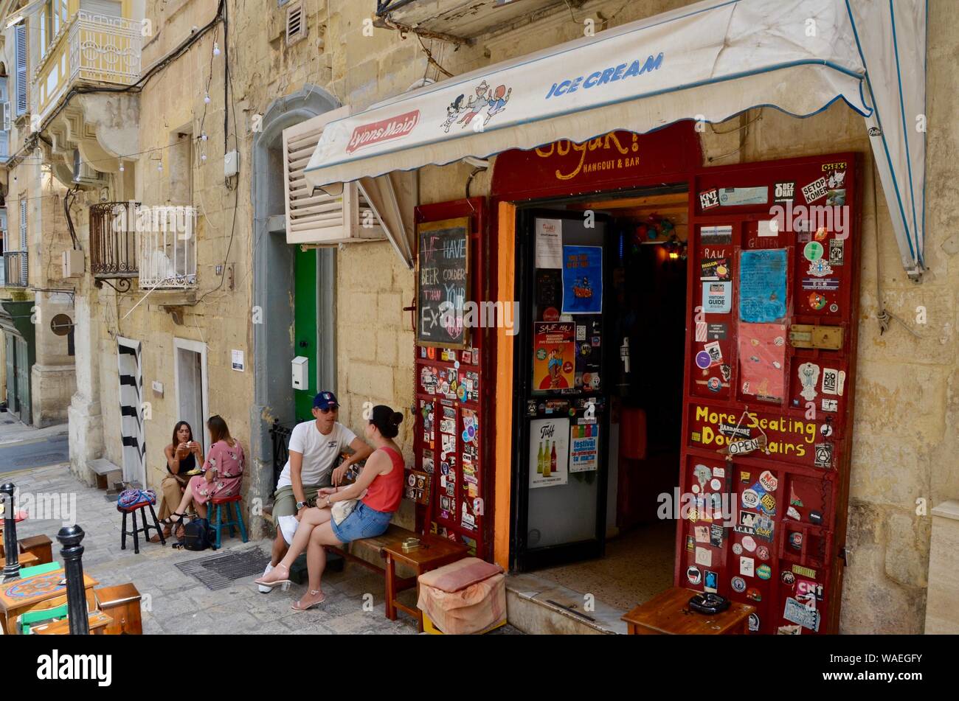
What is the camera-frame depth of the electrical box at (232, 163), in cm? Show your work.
Opposite edges: (231, 150), (231, 177)
Actual span across the line of sight ~ 30.8 cm
Apparent span = 177 - 150 = 27 px
Focal length ~ 750 px
Distance from the camera = focal length * actual span / apparent span = 750 * 30.8 / 27 = 855.6 cm
